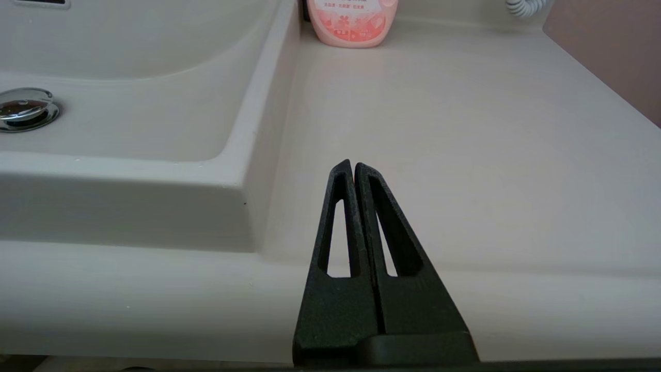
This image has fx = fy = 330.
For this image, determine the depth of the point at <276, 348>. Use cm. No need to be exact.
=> 18 cm
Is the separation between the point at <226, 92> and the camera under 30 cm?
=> no
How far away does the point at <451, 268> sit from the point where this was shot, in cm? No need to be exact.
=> 21 cm
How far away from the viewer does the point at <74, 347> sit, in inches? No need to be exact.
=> 7 in
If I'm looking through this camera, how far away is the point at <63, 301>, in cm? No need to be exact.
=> 18 cm
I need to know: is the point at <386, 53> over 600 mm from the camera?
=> no
